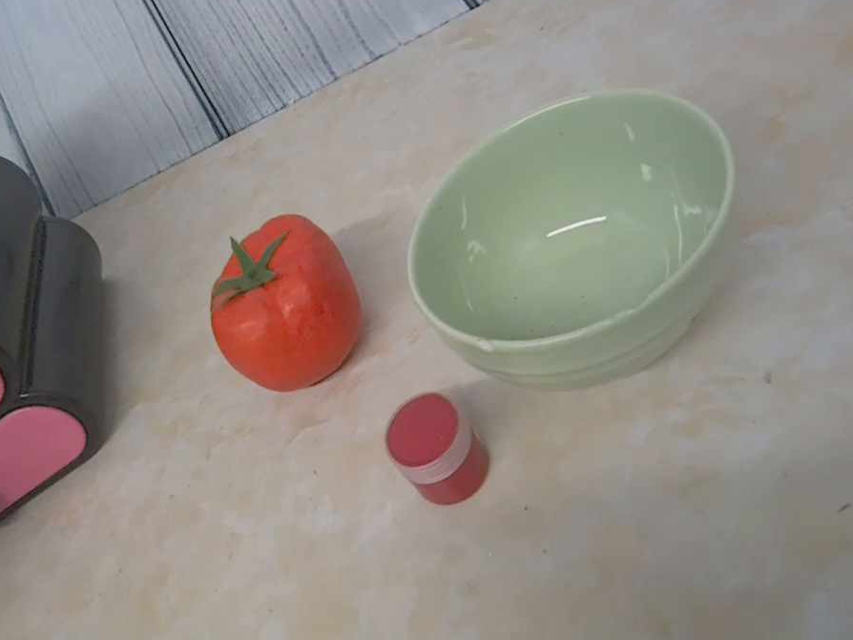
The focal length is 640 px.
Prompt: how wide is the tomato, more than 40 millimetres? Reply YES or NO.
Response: YES

